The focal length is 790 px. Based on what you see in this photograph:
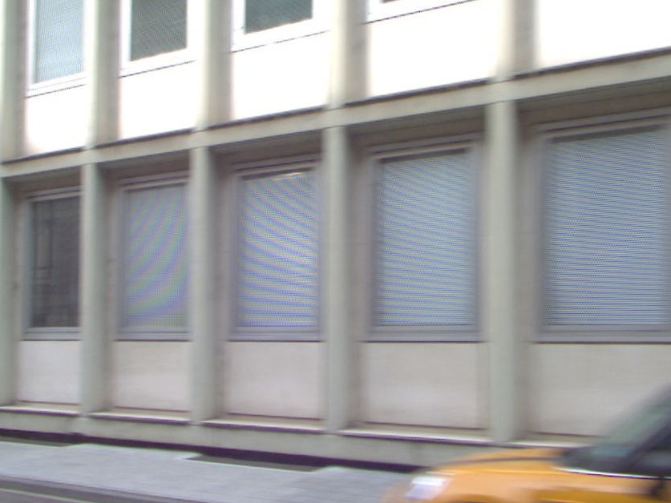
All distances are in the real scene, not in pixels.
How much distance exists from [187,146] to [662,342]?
6.09 metres

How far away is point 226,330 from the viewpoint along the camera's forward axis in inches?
405

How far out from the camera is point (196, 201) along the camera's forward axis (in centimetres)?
1026

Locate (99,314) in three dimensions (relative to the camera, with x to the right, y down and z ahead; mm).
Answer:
(-3388, 861, 11008)

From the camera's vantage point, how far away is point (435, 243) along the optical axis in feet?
30.2

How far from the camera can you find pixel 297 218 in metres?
10.0

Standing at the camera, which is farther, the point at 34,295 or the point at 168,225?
the point at 34,295

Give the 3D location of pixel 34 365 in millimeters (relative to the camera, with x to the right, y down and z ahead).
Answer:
(-4664, 1687, 11715)

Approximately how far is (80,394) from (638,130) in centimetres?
803

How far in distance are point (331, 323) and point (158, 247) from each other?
10.1 ft

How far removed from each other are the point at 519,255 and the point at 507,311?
0.61 m

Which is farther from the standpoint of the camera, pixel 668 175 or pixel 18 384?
pixel 18 384

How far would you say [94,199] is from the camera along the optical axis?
36.4 ft

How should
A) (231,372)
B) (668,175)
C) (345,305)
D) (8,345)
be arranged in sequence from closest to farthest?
(668,175) → (345,305) → (231,372) → (8,345)

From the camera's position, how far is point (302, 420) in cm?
962

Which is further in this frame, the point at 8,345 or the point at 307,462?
the point at 8,345

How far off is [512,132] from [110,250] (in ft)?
19.3

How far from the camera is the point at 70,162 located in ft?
37.2

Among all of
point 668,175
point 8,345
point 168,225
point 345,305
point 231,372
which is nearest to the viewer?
point 668,175

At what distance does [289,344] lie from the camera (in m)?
9.80

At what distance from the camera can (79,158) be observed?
37.0ft

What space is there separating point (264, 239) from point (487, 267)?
2.92 meters

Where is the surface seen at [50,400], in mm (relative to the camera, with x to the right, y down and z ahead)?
(-4341, 2179, 11492)
